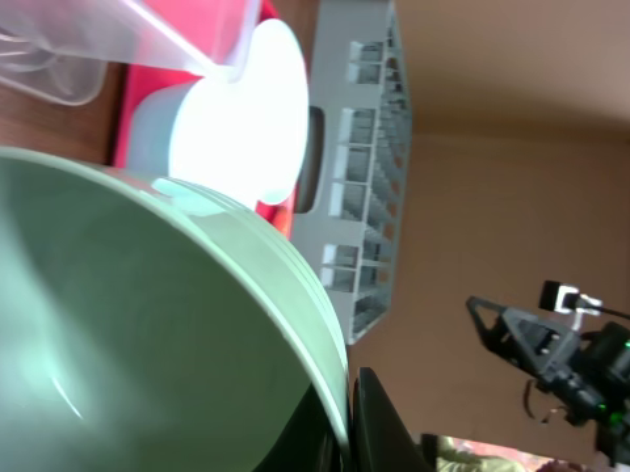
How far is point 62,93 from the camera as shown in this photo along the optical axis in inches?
9.04

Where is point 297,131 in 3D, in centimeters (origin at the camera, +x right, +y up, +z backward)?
(-2.0, 12.6, -52.1)

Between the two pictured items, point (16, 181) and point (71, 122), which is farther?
point (71, 122)

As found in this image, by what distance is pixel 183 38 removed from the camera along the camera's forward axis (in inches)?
6.29

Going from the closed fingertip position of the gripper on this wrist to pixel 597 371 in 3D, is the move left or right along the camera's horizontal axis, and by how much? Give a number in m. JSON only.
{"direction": "right", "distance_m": 0.348}

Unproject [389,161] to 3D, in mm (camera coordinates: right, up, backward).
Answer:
(143, 142, -808)

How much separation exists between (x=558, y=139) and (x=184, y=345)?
42.40 inches

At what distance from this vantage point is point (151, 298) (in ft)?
0.438

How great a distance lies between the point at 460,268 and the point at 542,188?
27.5 centimetres

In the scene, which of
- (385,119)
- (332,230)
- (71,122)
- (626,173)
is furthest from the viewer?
(626,173)

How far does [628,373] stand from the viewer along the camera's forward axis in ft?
1.621

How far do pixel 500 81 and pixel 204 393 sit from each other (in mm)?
809

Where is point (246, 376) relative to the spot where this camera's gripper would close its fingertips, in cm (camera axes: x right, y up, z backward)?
(-2.7, -0.8, -3.4)

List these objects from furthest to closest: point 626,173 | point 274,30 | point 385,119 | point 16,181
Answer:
1. point 626,173
2. point 385,119
3. point 274,30
4. point 16,181

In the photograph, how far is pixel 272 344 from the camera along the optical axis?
0.393 ft

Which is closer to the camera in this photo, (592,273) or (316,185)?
(316,185)

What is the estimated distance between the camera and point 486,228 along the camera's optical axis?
101.3 cm

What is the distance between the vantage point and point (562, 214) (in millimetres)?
963

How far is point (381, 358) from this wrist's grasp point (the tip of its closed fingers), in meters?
1.035

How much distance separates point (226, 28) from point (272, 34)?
0.822ft

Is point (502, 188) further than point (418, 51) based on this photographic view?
Yes

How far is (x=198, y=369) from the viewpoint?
0.442 ft

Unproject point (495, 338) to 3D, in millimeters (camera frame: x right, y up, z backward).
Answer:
(242, -138, -551)

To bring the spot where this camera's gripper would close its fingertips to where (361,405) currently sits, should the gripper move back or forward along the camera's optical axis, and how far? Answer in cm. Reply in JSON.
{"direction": "back", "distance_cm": 2.3}

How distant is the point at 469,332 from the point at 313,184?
2.153 ft

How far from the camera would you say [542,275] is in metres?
0.968

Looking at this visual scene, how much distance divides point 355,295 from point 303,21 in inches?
14.05
